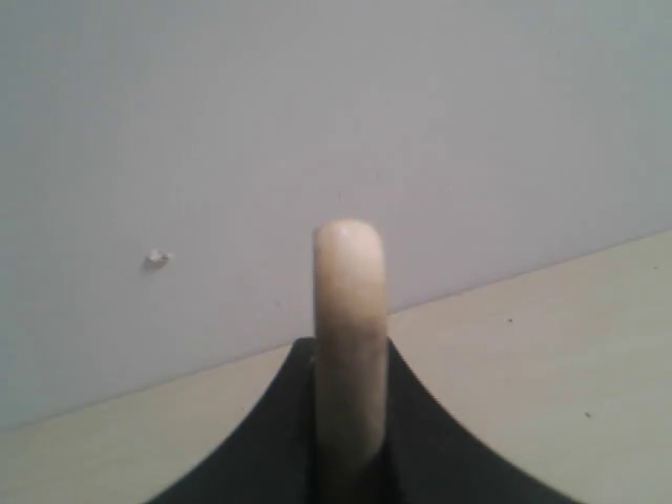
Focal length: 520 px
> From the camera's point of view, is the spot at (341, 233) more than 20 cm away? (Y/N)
N
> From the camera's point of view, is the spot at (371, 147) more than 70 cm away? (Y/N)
N
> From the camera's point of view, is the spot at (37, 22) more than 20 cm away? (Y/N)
Y
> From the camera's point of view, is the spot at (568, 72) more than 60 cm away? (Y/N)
N
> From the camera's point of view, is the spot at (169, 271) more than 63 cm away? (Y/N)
N
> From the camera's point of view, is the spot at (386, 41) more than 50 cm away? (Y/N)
N
